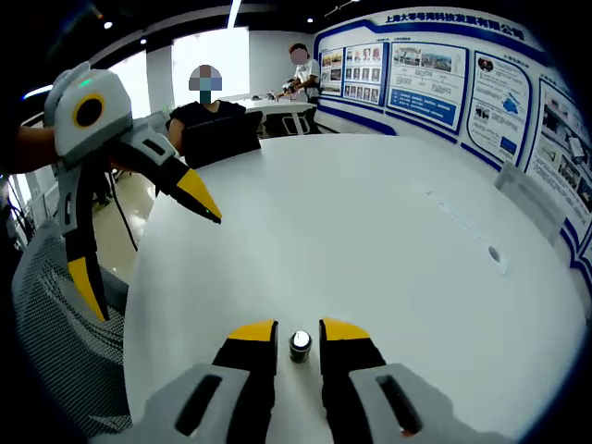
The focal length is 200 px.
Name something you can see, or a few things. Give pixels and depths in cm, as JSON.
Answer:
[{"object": "spring", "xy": [301, 345], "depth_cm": 11.0}]

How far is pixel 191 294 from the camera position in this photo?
0.192m

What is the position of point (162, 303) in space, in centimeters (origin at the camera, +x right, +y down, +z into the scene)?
(-16.2, 8.8, 17.7)

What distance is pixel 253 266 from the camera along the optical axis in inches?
9.00

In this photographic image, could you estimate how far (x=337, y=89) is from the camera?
310.5 centimetres

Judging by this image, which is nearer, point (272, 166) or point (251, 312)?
point (251, 312)

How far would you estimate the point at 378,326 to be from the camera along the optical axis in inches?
6.69

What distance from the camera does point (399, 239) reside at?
26.7 cm

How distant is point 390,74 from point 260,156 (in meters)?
2.719

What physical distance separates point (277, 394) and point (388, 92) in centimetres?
311.8

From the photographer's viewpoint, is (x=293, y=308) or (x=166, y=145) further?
(x=293, y=308)

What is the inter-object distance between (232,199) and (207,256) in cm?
13.8

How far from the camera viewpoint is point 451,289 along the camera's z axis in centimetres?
19.4

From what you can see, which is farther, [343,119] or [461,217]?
[343,119]

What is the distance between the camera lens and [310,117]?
2206 mm

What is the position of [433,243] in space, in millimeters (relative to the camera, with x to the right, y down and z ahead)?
(215, 23, 260)

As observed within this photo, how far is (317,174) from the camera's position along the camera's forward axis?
0.420m

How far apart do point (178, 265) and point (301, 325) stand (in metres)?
0.178
